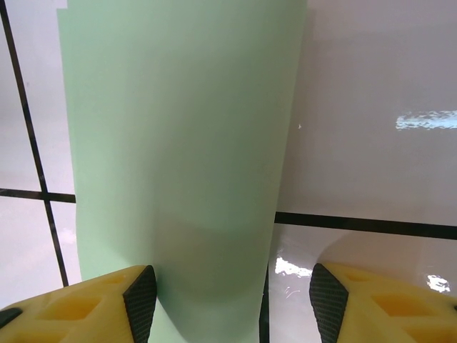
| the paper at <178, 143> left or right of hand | Left |
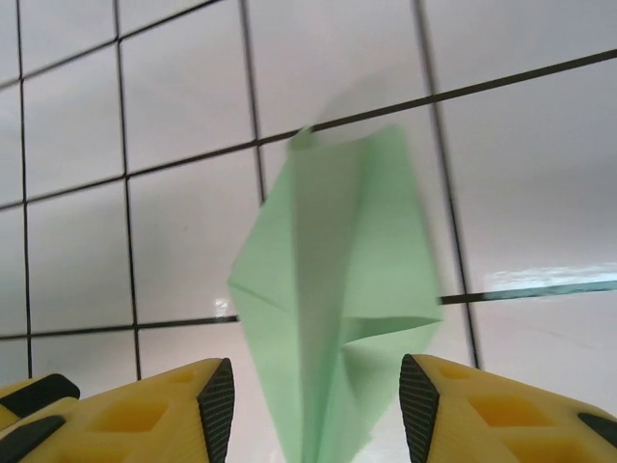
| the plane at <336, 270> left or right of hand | Right |
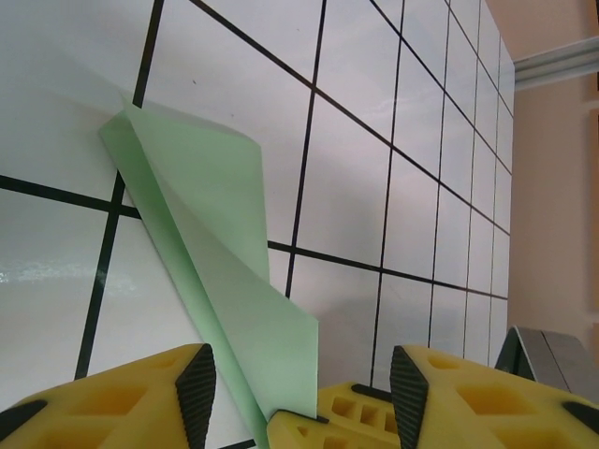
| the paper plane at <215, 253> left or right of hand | Left |
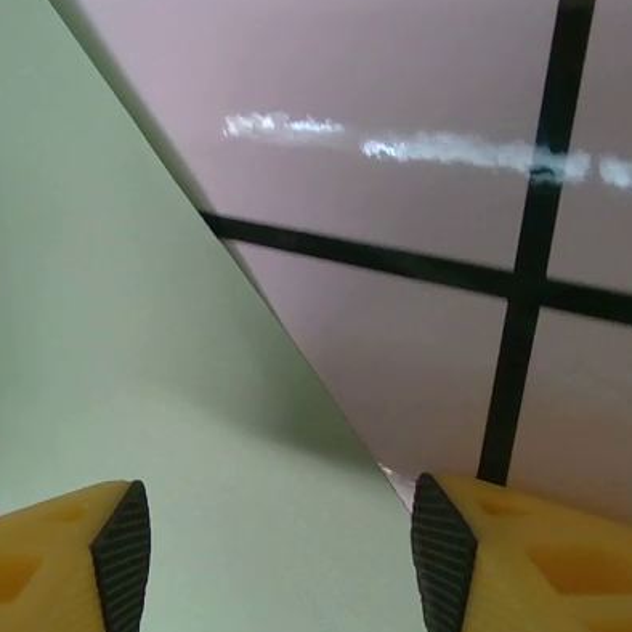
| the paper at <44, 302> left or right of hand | Left |
